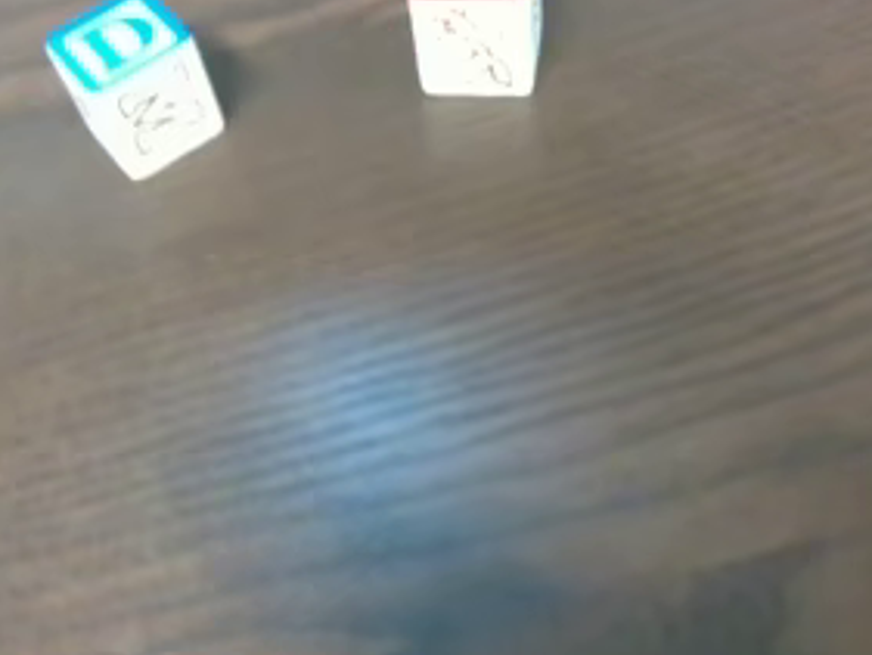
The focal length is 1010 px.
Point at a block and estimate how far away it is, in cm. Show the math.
Location: (119, 48)
Edge pixels: (97, 6), (181, 155)
Size in the image = sqrt((181 - 97)^2 + (155 - 6)^2) = 171 px
Real size ≈ 4.2 cm
Depth = focal length * real size / size in the image = 1010 * 4.2 / 171 = 24.8 cm
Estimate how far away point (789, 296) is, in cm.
22.1
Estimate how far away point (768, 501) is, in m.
0.199
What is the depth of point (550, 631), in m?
0.192
